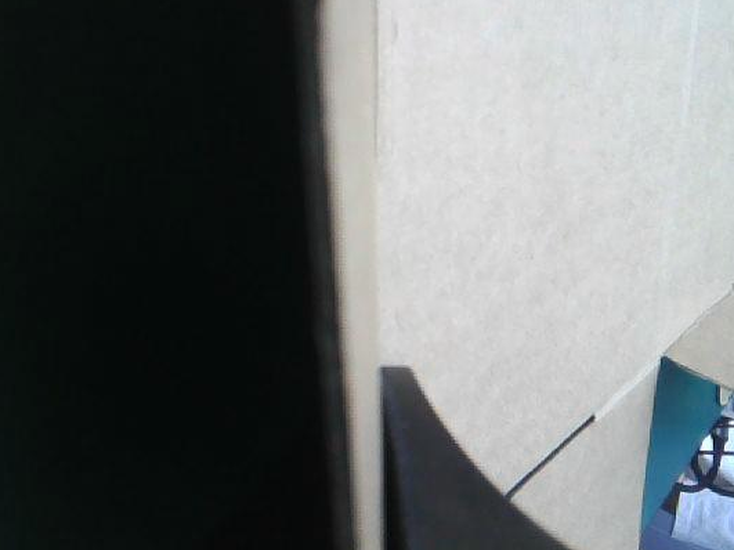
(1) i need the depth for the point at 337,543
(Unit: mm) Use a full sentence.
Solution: In camera coordinates, the point at 337,543 has a depth of 71 mm.
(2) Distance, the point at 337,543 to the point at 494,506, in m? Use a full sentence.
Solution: The actual distance between the point at 337,543 and the point at 494,506 is close to 0.018 m.
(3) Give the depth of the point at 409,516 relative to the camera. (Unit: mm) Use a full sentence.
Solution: The point at 409,516 lies at roughly 75 mm from the camera.
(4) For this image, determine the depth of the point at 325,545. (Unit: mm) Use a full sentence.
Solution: The z-distance from the camera to the point at 325,545 is 70 mm.
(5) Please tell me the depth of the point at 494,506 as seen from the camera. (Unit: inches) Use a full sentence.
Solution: Seen from the camera, the point at 494,506 lies at a depth of 3.0 in.
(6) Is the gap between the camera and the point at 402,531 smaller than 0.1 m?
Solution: Yes.
